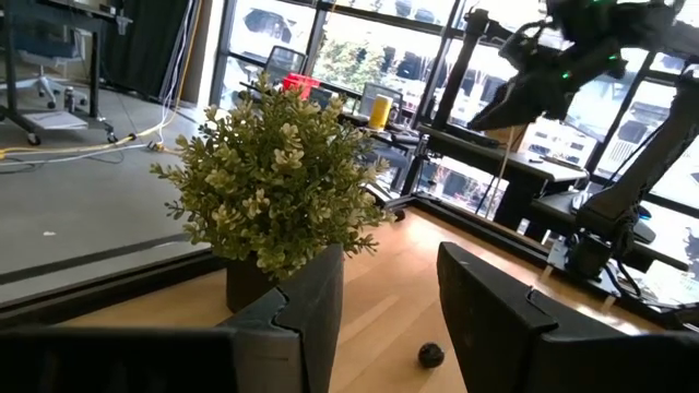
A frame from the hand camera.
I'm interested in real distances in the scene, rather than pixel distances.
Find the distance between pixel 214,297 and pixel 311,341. Straight line: 31.7cm.
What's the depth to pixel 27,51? Roughly 198.7cm.
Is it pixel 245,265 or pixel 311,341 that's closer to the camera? Pixel 311,341 is nearer.
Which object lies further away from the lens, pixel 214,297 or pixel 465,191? I'd go with pixel 465,191.
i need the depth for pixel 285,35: I'd estimate 330.1cm.
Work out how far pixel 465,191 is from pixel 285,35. Just about 218.2cm.
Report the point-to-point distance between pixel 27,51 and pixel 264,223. The distance is about 261.8cm.
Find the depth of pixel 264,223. It's roughly 26.6cm from the lens.
